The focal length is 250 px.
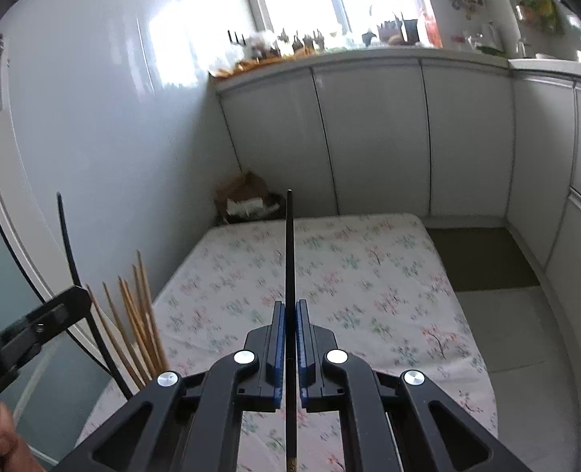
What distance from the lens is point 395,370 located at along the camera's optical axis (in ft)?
0.865

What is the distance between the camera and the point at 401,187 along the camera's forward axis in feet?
2.959

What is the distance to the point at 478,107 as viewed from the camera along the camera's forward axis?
618 mm

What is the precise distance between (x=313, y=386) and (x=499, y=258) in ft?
3.486

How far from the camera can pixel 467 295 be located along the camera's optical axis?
0.649 metres

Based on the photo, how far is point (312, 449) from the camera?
0.199 meters

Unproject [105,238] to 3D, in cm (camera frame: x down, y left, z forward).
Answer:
(-0.1, 43.9, 46.6)

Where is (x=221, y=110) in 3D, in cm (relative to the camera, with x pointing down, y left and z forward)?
(-53.4, 28.8, 91.9)

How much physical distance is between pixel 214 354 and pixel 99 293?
1.116 feet

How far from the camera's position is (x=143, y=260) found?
0.581 meters

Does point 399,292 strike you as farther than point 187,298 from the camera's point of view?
No

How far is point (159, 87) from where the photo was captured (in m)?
0.596

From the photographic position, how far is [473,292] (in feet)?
2.132

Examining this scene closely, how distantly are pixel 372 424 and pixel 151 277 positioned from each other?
2.271 feet

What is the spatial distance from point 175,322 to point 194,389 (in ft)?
1.391

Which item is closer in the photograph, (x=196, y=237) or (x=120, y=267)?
(x=120, y=267)

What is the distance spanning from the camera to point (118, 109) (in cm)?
46.9

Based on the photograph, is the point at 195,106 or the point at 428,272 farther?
the point at 195,106

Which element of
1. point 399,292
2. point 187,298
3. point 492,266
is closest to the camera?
point 399,292

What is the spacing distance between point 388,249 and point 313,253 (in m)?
0.155

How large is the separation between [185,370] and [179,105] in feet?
2.569

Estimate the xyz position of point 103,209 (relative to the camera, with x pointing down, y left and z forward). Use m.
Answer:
(-0.071, 0.443, 0.463)

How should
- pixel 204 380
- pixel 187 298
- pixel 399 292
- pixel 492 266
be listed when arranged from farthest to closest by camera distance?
1. pixel 492 266
2. pixel 187 298
3. pixel 399 292
4. pixel 204 380
